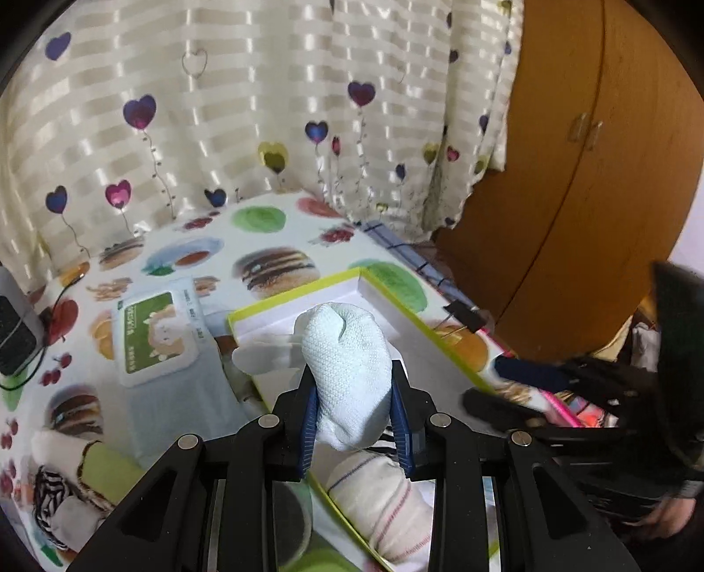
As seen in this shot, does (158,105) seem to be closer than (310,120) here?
Yes

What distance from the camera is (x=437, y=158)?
74.6cm

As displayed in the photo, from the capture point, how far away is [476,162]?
0.694 metres

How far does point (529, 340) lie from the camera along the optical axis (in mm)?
862

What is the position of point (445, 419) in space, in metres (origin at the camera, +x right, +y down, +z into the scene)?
(0.030, 0.038, 0.076)

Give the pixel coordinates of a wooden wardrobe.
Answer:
[594, 176]

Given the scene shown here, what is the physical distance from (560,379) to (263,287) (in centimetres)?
30.3

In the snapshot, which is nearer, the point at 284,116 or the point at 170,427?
the point at 170,427

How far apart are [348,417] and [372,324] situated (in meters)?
0.039

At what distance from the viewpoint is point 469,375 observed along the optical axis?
214 millimetres

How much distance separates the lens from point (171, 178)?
0.380 metres

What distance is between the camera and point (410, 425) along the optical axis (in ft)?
0.254

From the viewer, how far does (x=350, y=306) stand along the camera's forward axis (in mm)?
116

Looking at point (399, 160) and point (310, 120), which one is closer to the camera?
point (310, 120)

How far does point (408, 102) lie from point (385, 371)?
69.2cm

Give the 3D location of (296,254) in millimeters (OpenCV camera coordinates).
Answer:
(-73, -59, 356)

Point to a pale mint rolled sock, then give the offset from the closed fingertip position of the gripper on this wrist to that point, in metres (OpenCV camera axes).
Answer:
(348, 365), offset (-0.001, -0.010, -0.032)

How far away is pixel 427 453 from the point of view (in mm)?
68

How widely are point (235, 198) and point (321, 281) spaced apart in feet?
1.081
